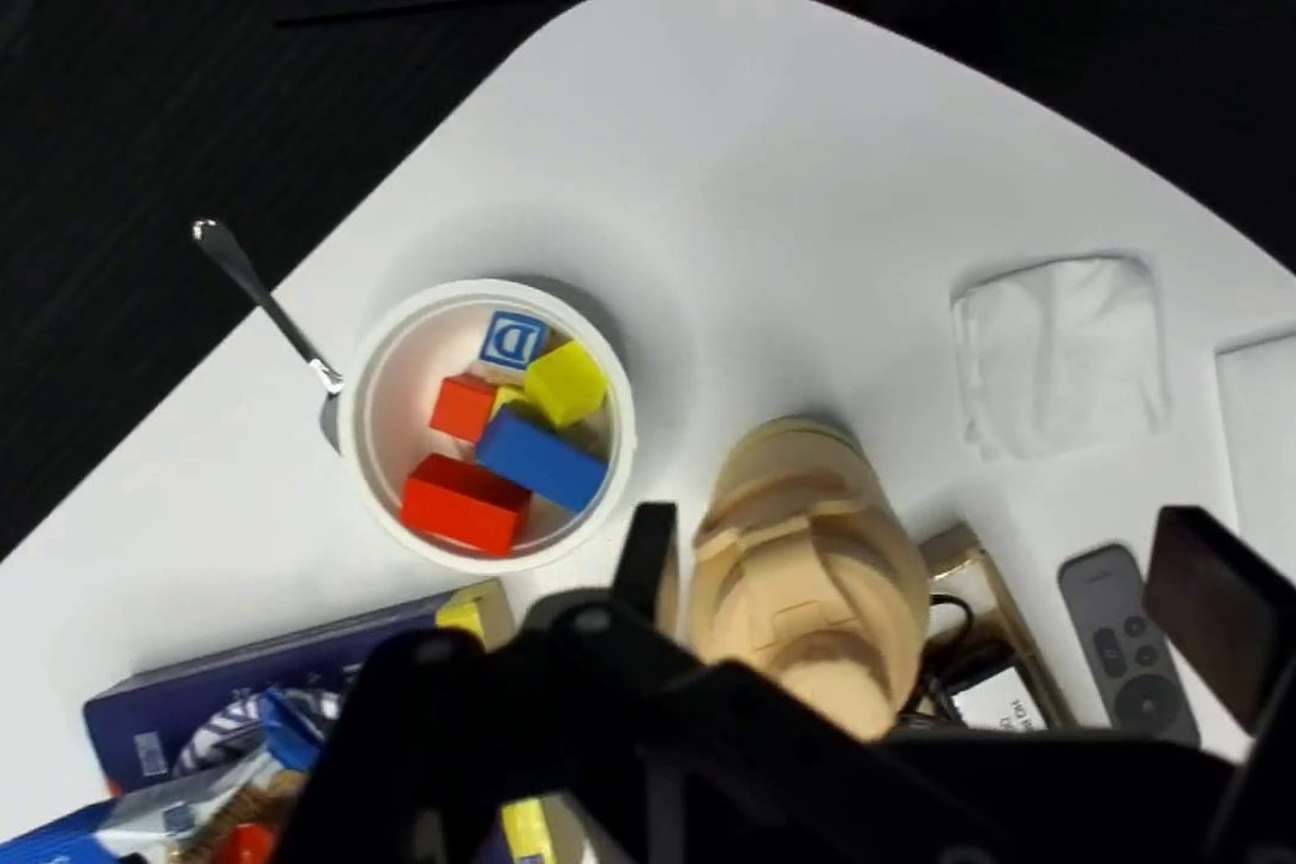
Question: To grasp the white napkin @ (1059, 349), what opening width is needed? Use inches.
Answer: 4.5 in.

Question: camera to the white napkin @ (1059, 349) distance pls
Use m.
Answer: 0.502 m.

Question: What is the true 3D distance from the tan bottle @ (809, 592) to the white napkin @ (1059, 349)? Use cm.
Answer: 29.4 cm.

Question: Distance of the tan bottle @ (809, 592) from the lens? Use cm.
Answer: 27.5 cm.

